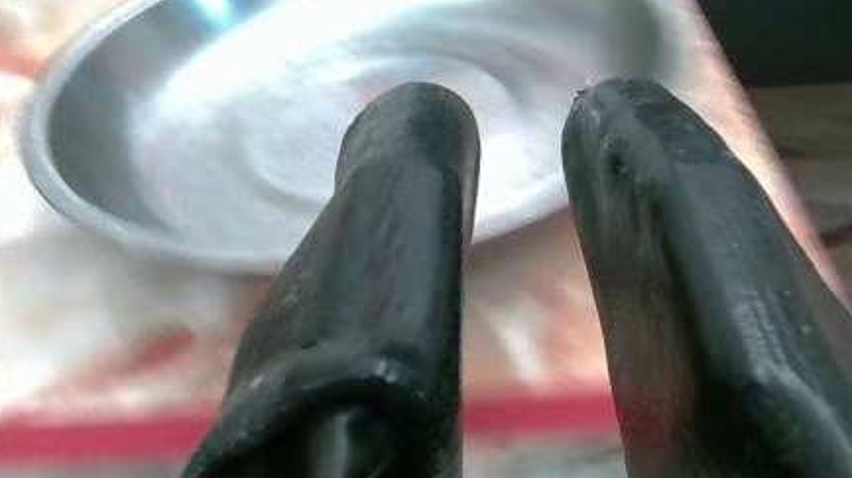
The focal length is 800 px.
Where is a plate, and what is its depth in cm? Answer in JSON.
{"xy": [351, 81], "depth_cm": 27.5}
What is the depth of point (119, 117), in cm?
26.0
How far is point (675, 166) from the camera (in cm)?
7.4
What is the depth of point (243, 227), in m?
0.220
